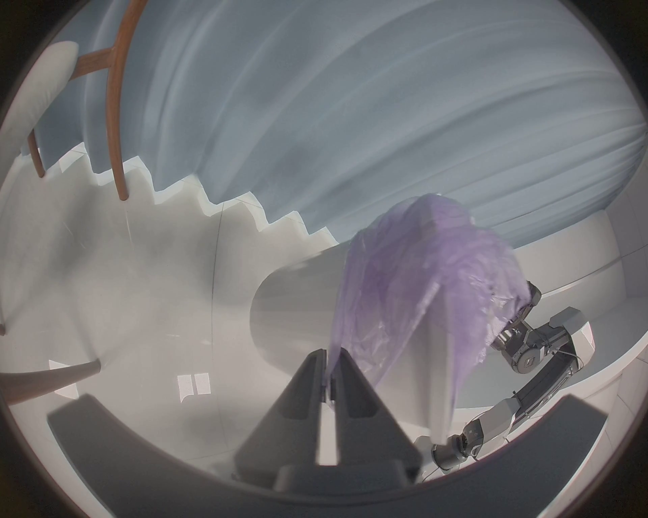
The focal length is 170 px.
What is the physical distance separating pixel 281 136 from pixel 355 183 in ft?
0.99

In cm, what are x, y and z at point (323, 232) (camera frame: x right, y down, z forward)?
(-0.5, -13.6, 86.5)

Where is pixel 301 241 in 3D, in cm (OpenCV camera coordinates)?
(-9.7, -7.7, 74.0)

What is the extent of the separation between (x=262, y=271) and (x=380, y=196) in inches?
18.19

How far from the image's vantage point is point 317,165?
0.41 meters

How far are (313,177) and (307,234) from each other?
14.06 inches

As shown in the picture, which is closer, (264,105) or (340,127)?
(264,105)

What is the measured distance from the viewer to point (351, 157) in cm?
36.7

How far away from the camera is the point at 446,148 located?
0.38 metres

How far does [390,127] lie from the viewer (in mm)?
300

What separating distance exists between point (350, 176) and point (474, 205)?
0.58m

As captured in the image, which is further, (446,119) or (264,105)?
(446,119)

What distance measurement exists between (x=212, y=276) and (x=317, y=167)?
41.4 centimetres

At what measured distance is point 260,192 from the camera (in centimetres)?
54.1

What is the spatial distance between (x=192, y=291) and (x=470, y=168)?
36.15 inches

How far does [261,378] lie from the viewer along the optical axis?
1.447 ft

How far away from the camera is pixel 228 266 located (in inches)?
19.04

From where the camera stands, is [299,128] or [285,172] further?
[285,172]

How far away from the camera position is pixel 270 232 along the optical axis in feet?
2.09

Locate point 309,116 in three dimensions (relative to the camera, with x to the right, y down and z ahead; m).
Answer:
(-0.033, -0.310, 0.312)

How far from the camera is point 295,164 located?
439 millimetres
